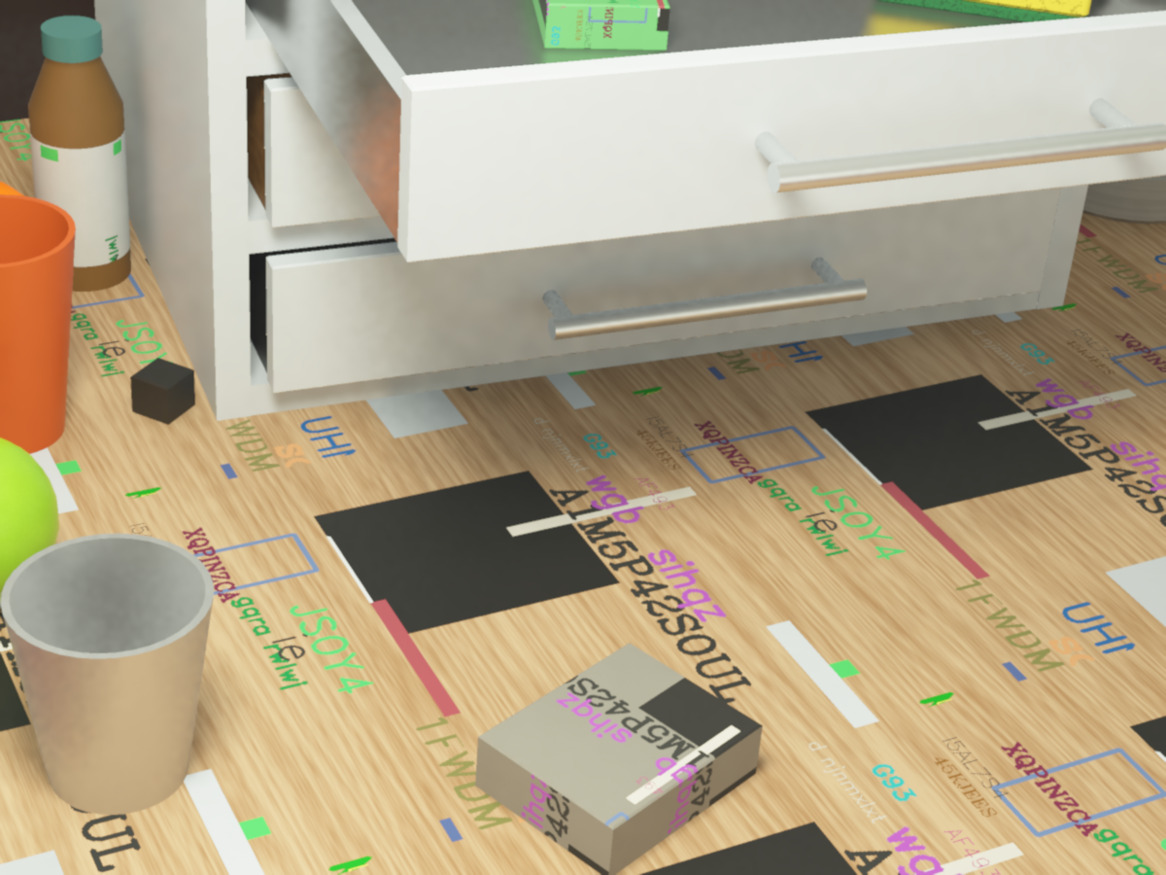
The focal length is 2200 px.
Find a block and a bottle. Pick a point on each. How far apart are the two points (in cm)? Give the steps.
Block: at (162, 391), depth ≈ 105.1 cm
Bottle: at (82, 149), depth ≈ 112.1 cm
Gap in the image plane ≈ 13.6 cm
Depth gap = 112.1 - 105.1 = 7.0 cm
Distance = √(gap in the image plane² + depth gap²) = √(13.6² + 7.0²) = 15.3 cm
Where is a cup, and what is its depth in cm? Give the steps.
Position in the image: (116, 700)
Edges: (90, 535), (163, 800)
Apparent span = √((163 - 90)² + (800 - 535)²) = 275 px
True span ≈ 10.4 cm
Distance from the camera = focal length × true span / apparent span = 2200 × 10.4 / 275 = 83.2 cm
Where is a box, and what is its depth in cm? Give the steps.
Position in the image: (617, 758)
Edges: (526, 820), (706, 691)
Apparent span = √((706 - 526)² + (820 - 691)²) = 221 px
True span ≈ 9.1 cm
Distance from the camera = focal length × true span / apparent span = 2200 × 9.1 / 221 = 90.6 cm
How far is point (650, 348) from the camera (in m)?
1.140
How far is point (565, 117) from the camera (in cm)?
79.4
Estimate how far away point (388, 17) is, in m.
0.995
